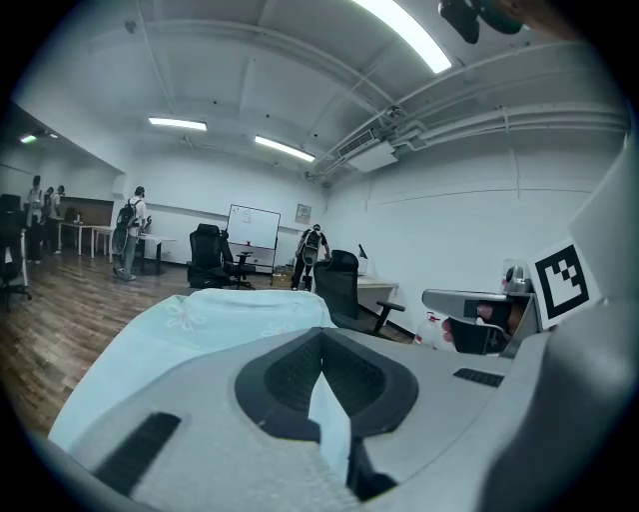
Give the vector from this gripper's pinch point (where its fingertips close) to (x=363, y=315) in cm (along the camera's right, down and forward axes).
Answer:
(81.5, 108.9, 250.1)

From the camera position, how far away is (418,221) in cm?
206.1

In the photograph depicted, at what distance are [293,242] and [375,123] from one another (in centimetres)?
346.5

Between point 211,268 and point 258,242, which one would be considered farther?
point 258,242

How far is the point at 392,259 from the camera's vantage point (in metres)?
2.399

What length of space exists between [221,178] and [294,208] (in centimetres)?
210.4

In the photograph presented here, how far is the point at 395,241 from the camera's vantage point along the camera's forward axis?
7.845 ft

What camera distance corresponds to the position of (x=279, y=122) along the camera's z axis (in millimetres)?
2389

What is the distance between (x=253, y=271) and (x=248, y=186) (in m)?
2.333

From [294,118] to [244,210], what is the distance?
7.235 ft

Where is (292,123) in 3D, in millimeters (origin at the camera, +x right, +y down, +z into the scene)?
(-540, -2575, 2403)

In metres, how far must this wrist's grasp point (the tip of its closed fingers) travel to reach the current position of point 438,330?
1.969

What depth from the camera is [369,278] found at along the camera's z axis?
7.278 feet

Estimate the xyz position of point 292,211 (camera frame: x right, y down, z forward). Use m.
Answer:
(-0.781, -1.208, 4.168)

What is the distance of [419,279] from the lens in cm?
194.1

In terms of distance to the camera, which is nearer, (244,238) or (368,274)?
(368,274)

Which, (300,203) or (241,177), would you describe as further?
(300,203)

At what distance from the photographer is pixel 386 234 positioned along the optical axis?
2567mm

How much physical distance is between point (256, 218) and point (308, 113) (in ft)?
7.979

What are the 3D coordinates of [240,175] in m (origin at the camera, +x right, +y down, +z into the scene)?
(-2.045, -2.023, 3.372)

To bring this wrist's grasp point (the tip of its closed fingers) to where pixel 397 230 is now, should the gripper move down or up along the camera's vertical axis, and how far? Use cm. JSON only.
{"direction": "up", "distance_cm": 45.2}

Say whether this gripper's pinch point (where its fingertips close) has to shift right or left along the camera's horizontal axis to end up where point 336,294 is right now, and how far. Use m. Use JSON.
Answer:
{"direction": "right", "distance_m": 0.130}

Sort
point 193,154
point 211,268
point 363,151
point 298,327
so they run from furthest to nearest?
point 193,154
point 363,151
point 211,268
point 298,327

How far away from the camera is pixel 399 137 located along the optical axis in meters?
1.747

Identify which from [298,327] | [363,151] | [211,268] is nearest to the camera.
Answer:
[298,327]

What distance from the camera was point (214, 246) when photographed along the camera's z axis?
2033 mm

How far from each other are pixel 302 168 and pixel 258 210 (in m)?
1.659
